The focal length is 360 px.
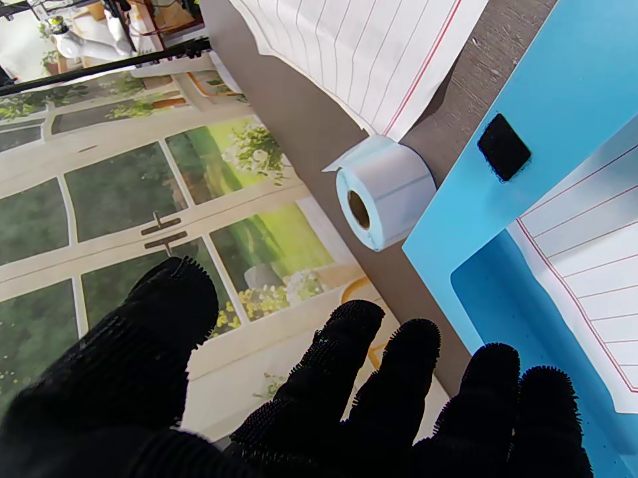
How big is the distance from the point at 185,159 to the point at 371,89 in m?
0.517

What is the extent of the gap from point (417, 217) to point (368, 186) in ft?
0.183

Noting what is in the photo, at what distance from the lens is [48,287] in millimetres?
575

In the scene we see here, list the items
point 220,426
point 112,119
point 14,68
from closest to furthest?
point 220,426
point 112,119
point 14,68

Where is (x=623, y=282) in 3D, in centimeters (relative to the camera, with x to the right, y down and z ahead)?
(16.7, 2.4, 19.2)

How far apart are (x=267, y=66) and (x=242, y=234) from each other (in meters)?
0.285

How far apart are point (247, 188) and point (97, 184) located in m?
0.293

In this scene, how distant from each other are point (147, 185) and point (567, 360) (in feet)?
2.347

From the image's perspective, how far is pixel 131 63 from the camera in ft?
3.216

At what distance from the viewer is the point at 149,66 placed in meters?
0.976

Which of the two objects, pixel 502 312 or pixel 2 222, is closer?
pixel 502 312

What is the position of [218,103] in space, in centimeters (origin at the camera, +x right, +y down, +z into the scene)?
(-23.4, -31.4, 86.9)

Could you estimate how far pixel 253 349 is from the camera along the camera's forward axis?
1.697 feet

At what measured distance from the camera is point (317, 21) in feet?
1.269

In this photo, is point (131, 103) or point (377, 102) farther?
point (131, 103)

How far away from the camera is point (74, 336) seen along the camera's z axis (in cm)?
52.2

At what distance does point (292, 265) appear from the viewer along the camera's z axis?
0.608 m

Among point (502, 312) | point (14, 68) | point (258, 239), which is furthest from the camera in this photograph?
point (14, 68)

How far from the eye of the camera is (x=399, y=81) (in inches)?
12.20

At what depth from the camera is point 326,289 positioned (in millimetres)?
582

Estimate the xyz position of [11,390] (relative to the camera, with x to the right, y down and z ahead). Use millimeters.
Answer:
(-397, 196, 468)

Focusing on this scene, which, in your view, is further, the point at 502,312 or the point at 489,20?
the point at 502,312

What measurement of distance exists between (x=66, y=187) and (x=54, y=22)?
209.9cm
